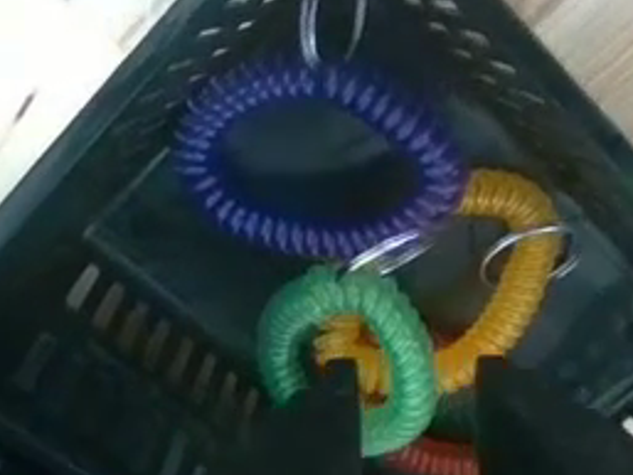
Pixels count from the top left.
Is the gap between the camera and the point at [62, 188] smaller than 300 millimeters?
yep

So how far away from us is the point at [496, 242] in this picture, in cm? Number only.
18.2

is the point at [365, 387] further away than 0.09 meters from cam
yep

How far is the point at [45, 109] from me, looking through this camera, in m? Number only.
0.177

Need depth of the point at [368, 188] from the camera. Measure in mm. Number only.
181

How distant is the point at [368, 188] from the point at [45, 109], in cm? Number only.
7.3

